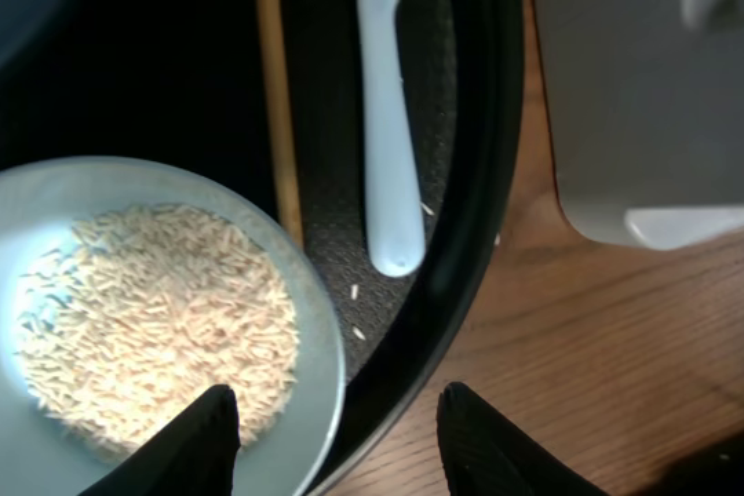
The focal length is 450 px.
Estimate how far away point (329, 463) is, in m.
0.175
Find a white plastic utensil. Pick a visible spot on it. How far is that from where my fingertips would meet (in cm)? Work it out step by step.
Where the fingertips would meet: at (335, 407), depth ≈ 9.5 cm
White plastic utensil: at (393, 205), depth ≈ 16.1 cm
Forward = object depth − fingertip depth = 16.1 − 9.5 = 6.6 cm
Right of the fingertips ≈ 2.0 cm
Down from the fingertips ≈ -4.9 cm
Distance = √(forward² + right² + down²) = √(6.6² + 2.0² + (-4.9)²) = 8.5 cm
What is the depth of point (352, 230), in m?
0.168
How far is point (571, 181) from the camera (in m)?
0.178
